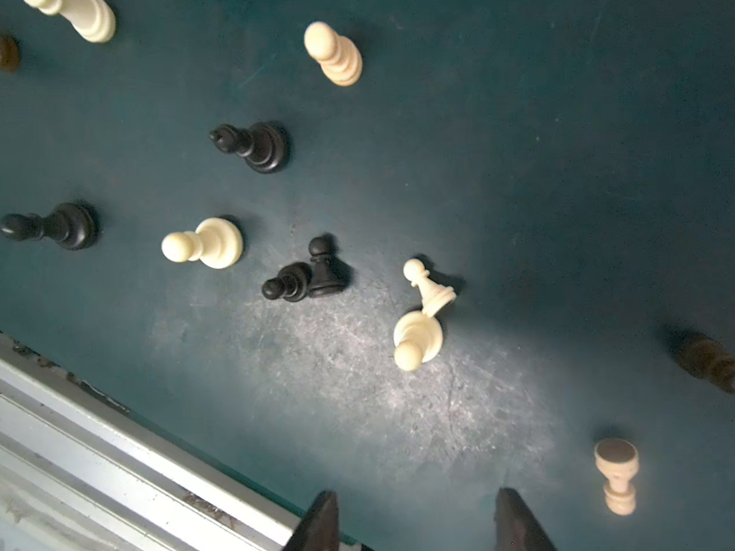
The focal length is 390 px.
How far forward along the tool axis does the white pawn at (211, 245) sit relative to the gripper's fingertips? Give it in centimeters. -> 9.8 centimeters
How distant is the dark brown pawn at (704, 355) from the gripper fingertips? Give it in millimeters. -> 129 millimeters
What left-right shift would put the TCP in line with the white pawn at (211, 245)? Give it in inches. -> left: 3.4 inches
